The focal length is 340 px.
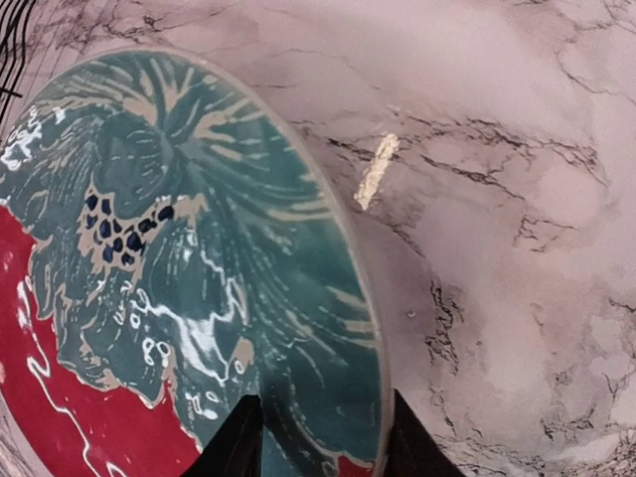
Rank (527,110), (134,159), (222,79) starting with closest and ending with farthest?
1. (222,79)
2. (134,159)
3. (527,110)

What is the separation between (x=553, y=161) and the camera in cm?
12.1

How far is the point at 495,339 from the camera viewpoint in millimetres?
127

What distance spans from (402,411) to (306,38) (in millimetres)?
156

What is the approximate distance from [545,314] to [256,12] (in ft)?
0.656

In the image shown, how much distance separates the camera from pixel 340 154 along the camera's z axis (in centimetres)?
14.2

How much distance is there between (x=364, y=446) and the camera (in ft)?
0.245

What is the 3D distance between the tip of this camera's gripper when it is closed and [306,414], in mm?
12

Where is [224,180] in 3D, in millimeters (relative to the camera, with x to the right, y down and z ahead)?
(-23, -15, 88)

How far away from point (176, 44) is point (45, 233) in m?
0.121

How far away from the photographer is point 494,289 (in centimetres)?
12.7

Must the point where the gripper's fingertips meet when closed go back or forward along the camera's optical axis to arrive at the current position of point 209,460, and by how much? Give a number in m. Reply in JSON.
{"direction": "back", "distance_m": 0.034}

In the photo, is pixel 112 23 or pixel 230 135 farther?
pixel 112 23

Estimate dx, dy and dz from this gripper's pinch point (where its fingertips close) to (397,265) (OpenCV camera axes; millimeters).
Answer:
(33, -39, 43)

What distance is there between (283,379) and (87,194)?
9.9 centimetres

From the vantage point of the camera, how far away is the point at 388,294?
137mm

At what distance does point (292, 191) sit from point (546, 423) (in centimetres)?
15.9

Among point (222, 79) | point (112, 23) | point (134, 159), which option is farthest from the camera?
point (112, 23)

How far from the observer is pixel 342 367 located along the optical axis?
0.077 metres

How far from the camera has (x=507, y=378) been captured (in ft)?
0.410

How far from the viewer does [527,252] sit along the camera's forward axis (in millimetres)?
124

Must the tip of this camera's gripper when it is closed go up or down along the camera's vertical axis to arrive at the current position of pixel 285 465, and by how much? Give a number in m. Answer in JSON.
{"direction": "down", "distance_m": 0.018}

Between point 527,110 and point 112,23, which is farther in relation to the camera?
point 112,23

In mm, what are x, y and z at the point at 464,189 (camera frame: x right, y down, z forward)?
(63, -19, 130)

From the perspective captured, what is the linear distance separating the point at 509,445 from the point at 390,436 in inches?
4.04

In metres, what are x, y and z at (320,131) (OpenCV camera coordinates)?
(0.004, -0.045, 0.143)
